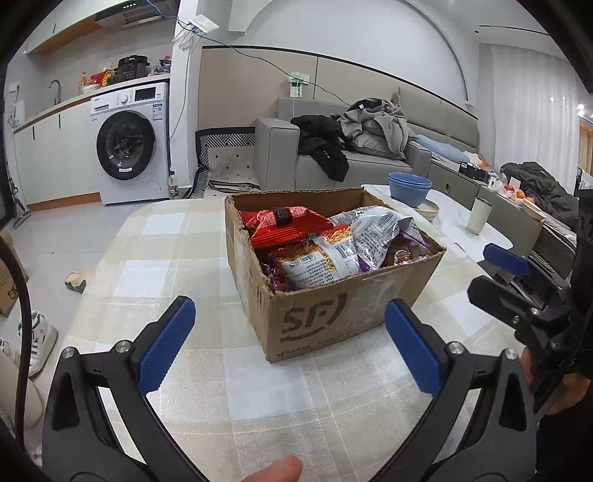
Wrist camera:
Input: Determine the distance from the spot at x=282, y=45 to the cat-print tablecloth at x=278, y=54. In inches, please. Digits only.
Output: No cat-print tablecloth visible.
Input: Find the checked tablecloth and give the pixel.
Output: x=159, y=260
Input: Where in the image do you see a cardboard box, and how far from the camera (in inches)?
Output: x=364, y=303, 8.8 inches
